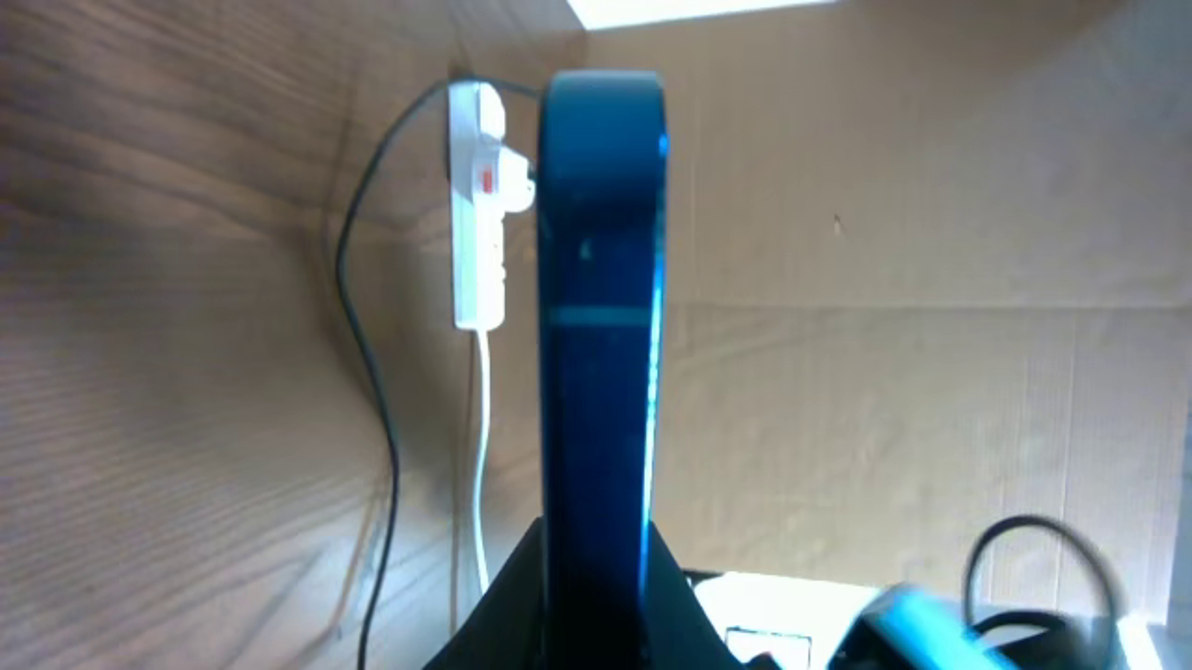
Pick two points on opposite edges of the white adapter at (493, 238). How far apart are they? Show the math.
Actual span ≈ 20.4 cm
Edge pixels: (488, 83), (496, 325)
Span in pixels = √((496 - 488)² + (325 - 83)²) = 242 px
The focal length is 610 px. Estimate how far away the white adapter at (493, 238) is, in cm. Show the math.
Depth = focal length · actual span / span in pixels = 610 · 20.4 / 242 = 51.4 cm
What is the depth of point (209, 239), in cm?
27.7
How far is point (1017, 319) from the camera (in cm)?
78.3
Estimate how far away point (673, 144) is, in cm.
88.1
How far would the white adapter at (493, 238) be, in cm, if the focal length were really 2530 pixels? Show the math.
Depth = focal length · actual span / span in pixels = 2530 · 20.4 / 242 = 213.3 cm
